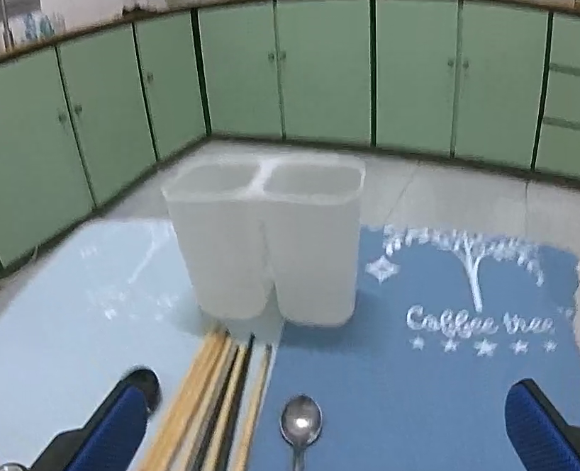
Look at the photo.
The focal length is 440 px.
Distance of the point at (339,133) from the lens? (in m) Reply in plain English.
The point at (339,133) lies at roughly 2.05 m from the camera.
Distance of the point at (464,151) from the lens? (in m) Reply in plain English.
The point at (464,151) lies at roughly 1.80 m from the camera.
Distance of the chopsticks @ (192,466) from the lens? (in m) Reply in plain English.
The chopsticks @ (192,466) lies at roughly 0.26 m from the camera.
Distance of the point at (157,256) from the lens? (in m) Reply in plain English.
The point at (157,256) lies at roughly 0.48 m from the camera.
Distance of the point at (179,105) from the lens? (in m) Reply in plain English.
The point at (179,105) lies at roughly 2.12 m from the camera.
